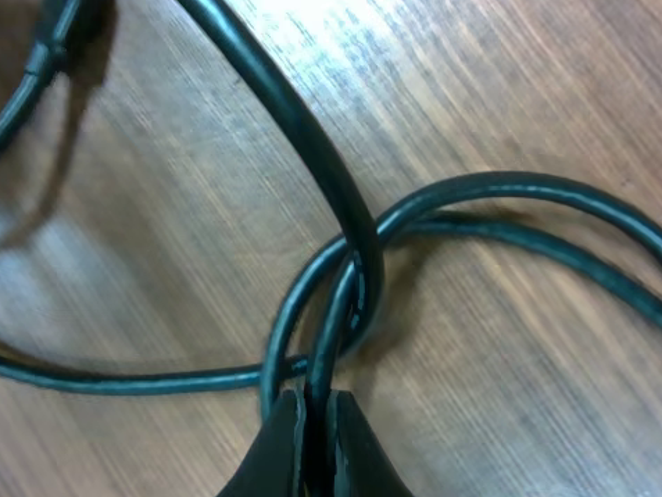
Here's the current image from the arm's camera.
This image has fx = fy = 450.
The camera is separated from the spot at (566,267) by 10.6 centimeters.
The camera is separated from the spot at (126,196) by 12.3 centimeters.
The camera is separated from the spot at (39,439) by 13.3 centimeters.
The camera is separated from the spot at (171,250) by 12.2 centimeters.
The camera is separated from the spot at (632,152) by 10.3 centimeters.
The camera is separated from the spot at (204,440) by 12.4 centimeters.
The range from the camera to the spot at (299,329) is 11.8 centimeters.
